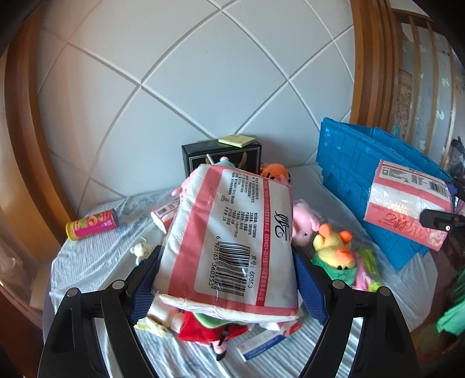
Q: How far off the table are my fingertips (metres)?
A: The drop is 0.297 metres.
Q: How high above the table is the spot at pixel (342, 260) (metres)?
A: Its height is 0.091 metres.
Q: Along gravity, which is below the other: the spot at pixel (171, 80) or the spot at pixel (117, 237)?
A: It's the spot at pixel (117, 237).
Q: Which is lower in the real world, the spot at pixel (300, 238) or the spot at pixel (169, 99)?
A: It's the spot at pixel (300, 238).
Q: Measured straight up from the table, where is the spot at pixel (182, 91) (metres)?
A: It's 0.385 metres up.
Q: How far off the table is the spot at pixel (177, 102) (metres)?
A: It's 0.345 metres up.
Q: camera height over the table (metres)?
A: It's 0.403 metres up.
